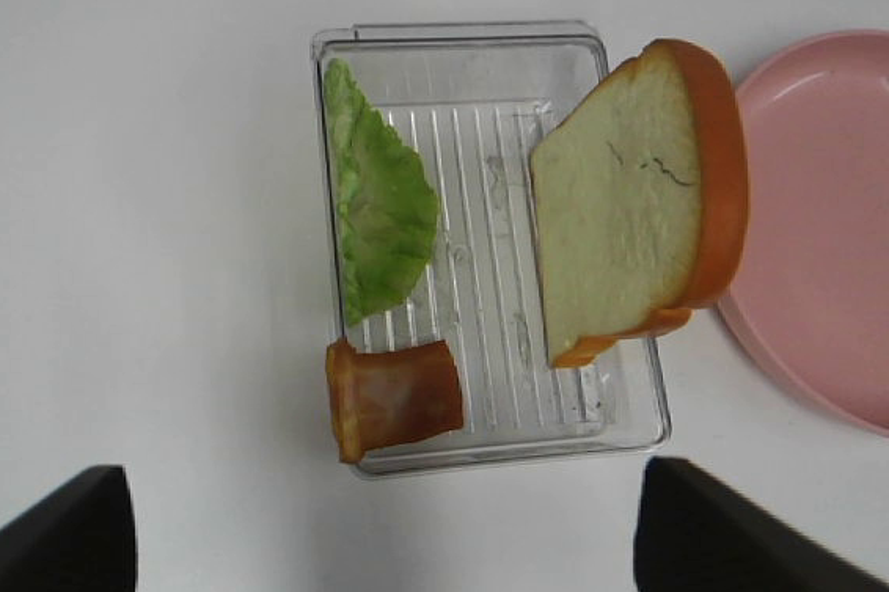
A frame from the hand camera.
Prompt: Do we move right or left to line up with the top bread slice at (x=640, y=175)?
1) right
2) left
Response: 1) right

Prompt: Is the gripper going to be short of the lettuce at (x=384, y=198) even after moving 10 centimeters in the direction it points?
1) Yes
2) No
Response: 1) Yes

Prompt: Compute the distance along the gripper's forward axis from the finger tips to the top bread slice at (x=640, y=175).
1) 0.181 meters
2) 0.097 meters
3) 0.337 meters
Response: 1) 0.181 meters

